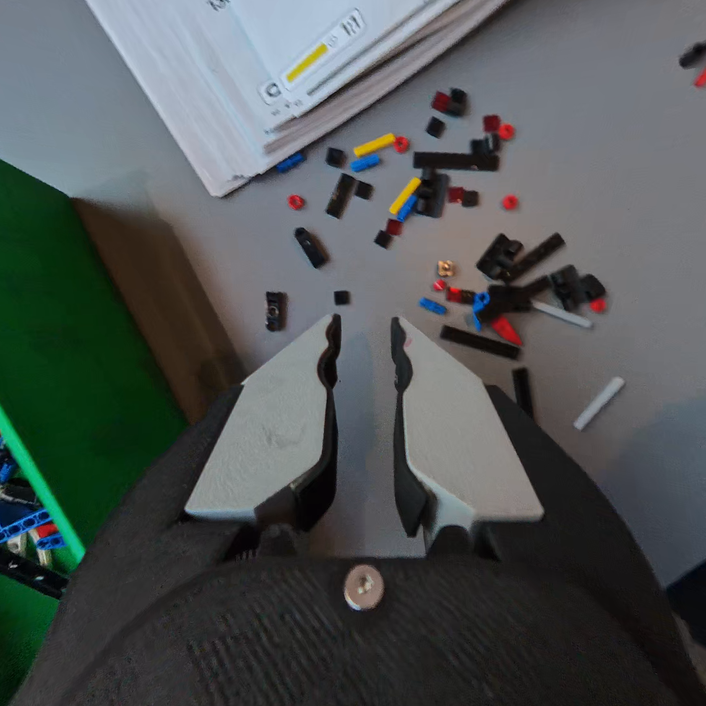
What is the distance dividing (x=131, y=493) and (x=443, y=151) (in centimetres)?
21.0

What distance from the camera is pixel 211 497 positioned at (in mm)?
67

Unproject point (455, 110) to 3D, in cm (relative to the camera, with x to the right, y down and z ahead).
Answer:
(5.7, -13.4, 18.3)

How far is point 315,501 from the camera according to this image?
73 mm

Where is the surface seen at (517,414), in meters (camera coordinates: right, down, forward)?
(0.042, 0.015, 0.083)

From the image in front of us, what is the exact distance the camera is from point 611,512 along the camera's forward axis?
6.2 cm

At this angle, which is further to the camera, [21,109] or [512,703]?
[21,109]

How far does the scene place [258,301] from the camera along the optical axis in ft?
0.666

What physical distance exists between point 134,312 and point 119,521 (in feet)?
0.573

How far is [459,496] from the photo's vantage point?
6.5cm

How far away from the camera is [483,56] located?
7.23 inches

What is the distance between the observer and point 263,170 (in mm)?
186

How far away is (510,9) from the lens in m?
0.180

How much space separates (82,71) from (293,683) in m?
0.284

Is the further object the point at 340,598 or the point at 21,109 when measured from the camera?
the point at 21,109

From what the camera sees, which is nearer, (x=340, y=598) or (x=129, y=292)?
(x=340, y=598)

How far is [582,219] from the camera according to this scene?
19.1cm

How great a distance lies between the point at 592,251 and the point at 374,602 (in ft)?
0.728

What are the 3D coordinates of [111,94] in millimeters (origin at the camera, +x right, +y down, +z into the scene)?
(-133, -144, 193)

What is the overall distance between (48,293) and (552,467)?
7.71 inches

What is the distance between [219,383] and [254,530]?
0.158m
